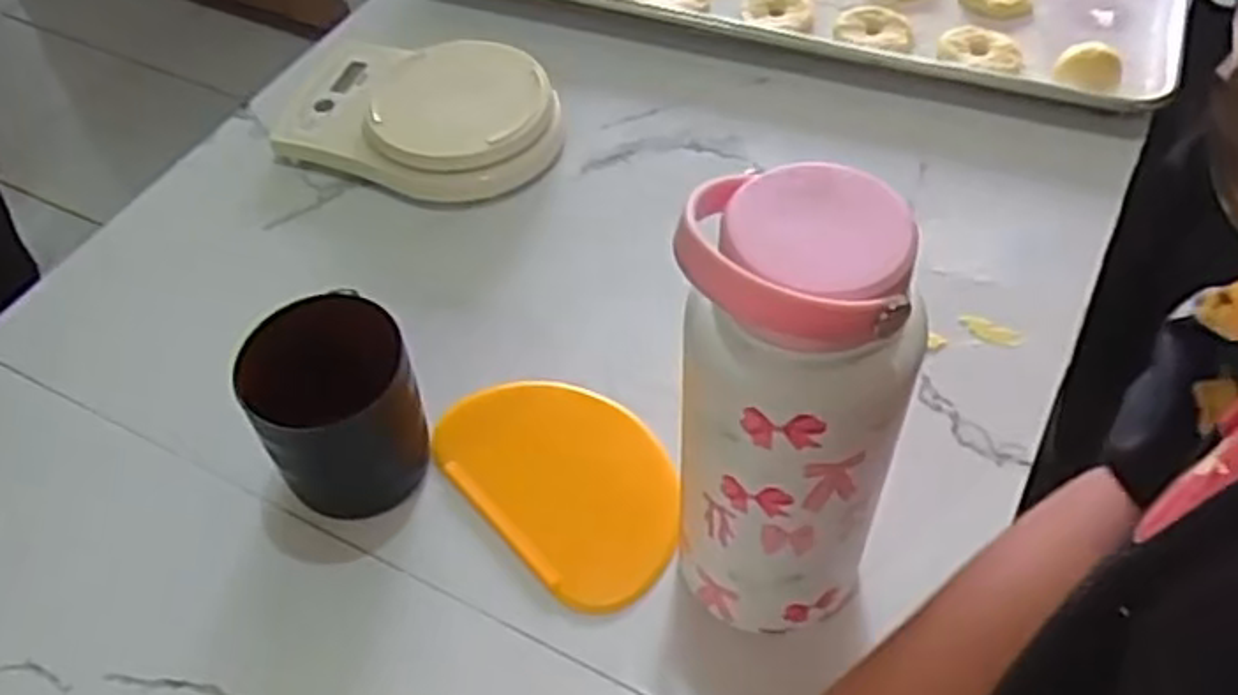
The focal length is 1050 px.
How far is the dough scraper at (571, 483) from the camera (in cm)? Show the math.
Edges: (475, 391), (651, 586)
Physical size: about 14.2 cm
Apparent size = sqrt((651 - 475)^2 + (586 - 391)^2) = 263 px
Distance from the camera = focal length * physical size / apparent size = 1050 * 14.2 / 263 = 56.7 cm
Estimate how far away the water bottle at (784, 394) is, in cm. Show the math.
Edges: (799, 161), (808, 624)
Physical size: about 19.3 cm
Apparent size = sqrt((808 - 799)^2 + (624 - 161)^2) = 463 px
Distance from the camera = focal length * physical size / apparent size = 1050 * 19.3 / 463 = 43.8 cm
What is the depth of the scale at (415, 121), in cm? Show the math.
Edges: (271, 130), (564, 128)
Physical size: about 20.4 cm
Apparent size = sqrt((564 - 271)^2 + (130 - 128)^2) = 293 px
Distance from the camera = focal length * physical size / apparent size = 1050 * 20.4 / 293 = 73.1 cm
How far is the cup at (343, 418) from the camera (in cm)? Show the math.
Edges: (297, 299), (372, 516)
Physical size: about 11.9 cm
Apparent size = sqrt((372 - 297)^2 + (516 - 299)^2) = 230 px
Distance from the camera = focal length * physical size / apparent size = 1050 * 11.9 / 230 = 54.3 cm
